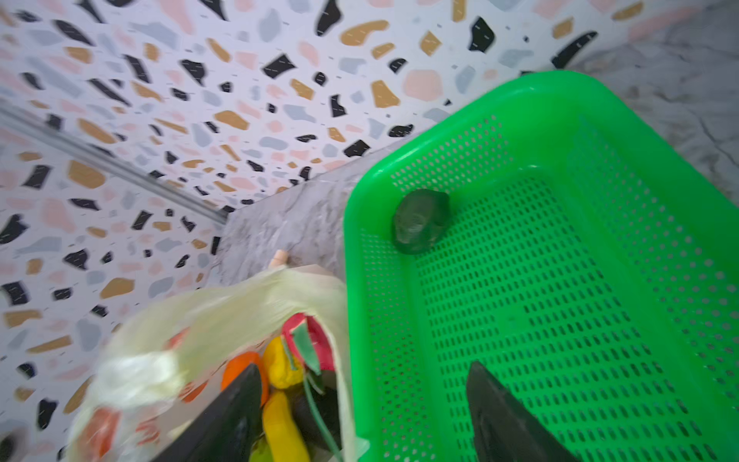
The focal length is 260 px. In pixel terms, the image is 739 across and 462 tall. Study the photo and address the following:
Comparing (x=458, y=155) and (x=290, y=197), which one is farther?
(x=290, y=197)

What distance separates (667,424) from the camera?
0.596ft

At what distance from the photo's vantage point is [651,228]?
7.20 inches

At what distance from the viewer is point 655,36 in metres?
0.288

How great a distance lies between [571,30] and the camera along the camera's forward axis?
0.317 metres

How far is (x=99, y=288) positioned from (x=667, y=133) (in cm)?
97.6

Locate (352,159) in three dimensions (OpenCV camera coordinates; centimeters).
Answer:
(-2.5, -14.0, 55.6)

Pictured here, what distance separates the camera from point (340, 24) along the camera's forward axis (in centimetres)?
34.1

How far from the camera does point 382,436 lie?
22.1 cm

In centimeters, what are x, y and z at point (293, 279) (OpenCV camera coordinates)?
(-8.0, 5.3, 29.5)

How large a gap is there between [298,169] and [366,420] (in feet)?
1.648

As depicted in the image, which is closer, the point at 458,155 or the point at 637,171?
the point at 637,171

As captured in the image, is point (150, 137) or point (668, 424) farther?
point (150, 137)

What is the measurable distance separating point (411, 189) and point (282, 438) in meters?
0.304

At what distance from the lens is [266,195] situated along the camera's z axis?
28.06 inches

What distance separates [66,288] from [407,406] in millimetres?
736

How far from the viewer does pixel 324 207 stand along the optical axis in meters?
0.521
